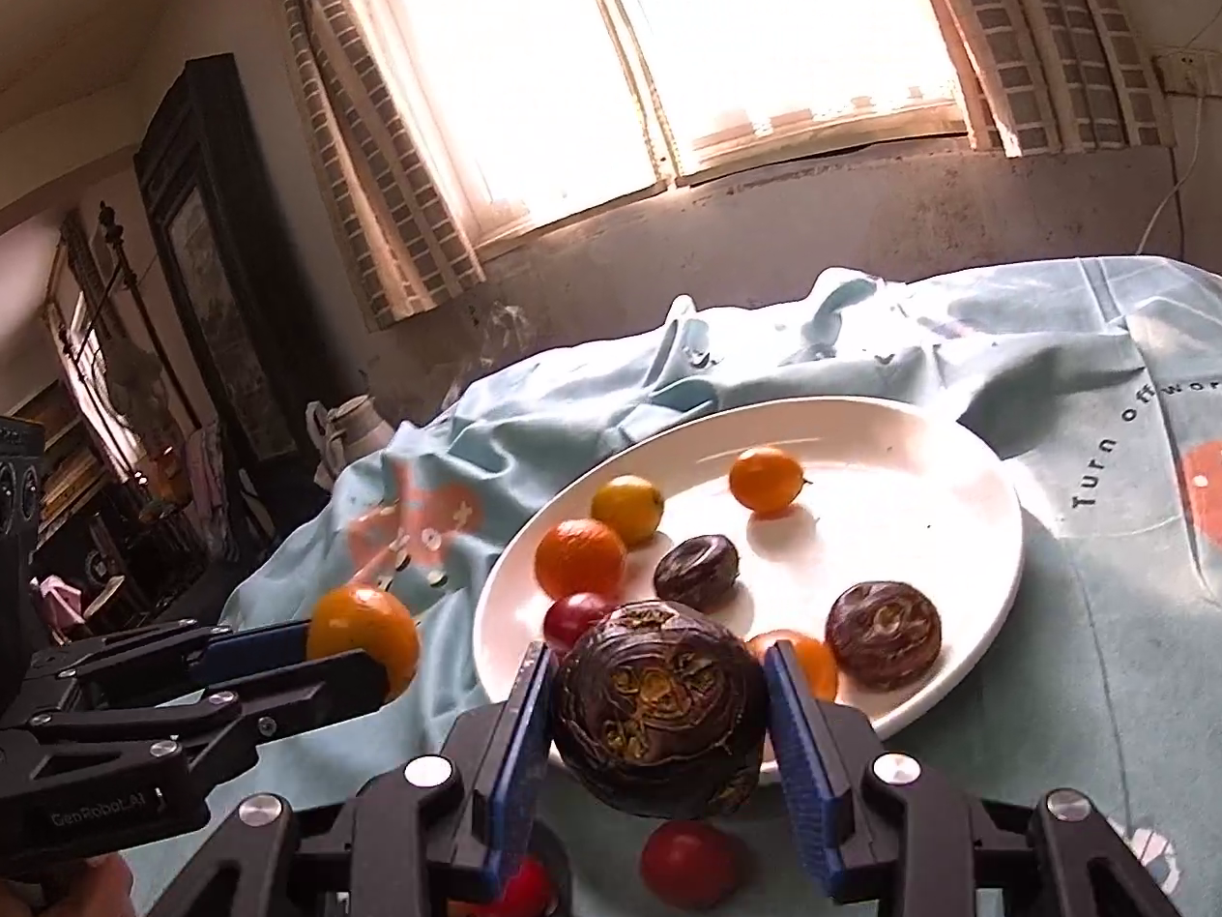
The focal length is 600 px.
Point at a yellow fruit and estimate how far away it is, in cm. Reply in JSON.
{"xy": [626, 502], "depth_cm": 31.6}
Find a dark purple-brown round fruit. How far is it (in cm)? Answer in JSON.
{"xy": [885, 625], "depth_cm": 19.6}
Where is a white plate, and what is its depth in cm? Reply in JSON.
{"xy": [906, 493], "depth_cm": 28.5}
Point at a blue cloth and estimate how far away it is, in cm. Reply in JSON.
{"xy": [1164, 550], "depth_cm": 18.2}
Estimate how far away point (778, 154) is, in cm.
86.9
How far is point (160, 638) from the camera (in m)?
0.146
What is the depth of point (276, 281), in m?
1.294
